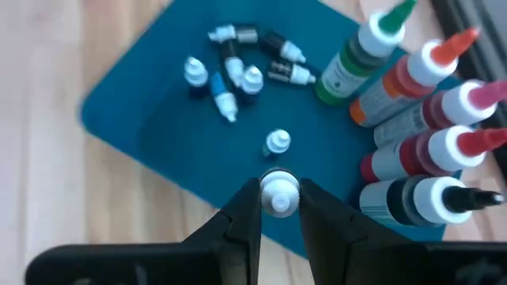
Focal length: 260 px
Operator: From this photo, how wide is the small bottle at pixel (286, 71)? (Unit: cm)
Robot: About 1.8 centimeters.
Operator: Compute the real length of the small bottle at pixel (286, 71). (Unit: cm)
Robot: About 4.7 centimeters.
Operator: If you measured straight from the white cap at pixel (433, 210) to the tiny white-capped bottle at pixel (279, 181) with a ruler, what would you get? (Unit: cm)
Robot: About 10.7 centimeters.
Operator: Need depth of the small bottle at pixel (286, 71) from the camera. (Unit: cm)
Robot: About 24.5 centimeters.
